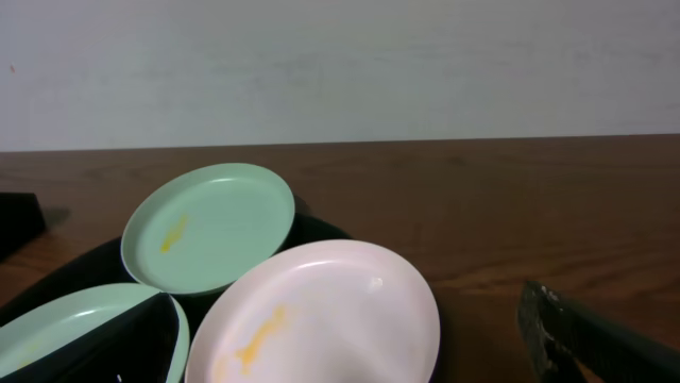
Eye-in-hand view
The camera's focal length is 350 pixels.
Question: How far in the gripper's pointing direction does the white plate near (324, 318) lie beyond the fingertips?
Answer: 13.5 cm

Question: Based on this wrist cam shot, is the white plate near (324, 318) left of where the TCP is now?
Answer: Yes

